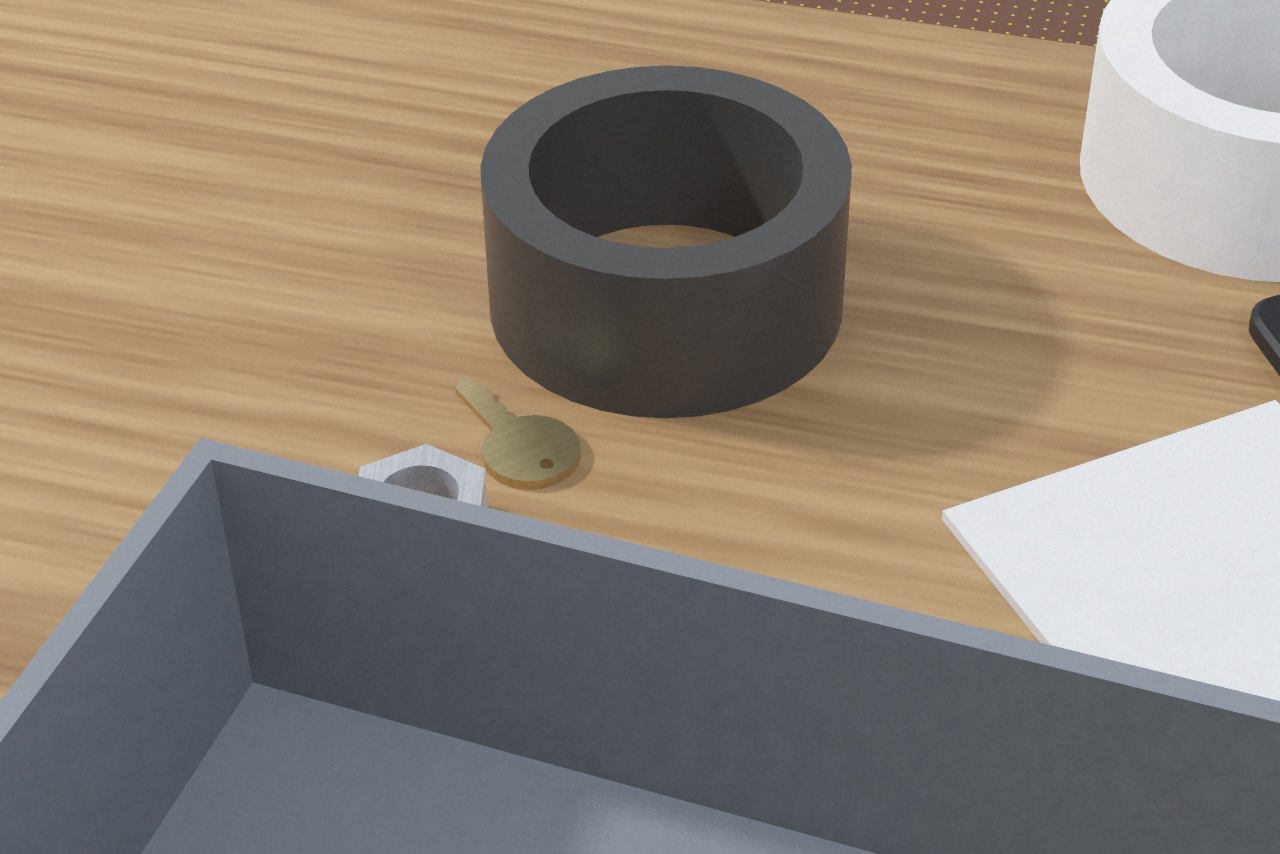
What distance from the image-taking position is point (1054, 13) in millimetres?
2047

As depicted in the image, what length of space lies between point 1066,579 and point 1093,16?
5.196 ft

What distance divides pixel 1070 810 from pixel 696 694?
0.08m

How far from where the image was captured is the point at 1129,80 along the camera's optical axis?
2.089 ft

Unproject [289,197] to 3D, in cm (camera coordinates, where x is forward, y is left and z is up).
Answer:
(68.0, 10.8, 7.1)

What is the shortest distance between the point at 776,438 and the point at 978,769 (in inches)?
6.17

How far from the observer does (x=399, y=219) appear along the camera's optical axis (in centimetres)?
67.0

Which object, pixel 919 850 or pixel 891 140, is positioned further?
pixel 891 140

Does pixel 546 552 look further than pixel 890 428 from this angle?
No

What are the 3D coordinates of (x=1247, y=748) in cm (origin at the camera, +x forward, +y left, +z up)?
(42.6, -11.8, -6.2)

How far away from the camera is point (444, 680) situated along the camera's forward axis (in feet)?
1.64

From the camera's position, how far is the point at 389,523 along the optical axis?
0.47m

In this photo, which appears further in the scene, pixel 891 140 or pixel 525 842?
pixel 891 140

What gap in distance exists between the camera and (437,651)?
0.49 meters

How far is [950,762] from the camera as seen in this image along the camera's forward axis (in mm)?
458

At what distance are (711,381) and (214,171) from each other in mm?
194

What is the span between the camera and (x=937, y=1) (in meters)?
2.06
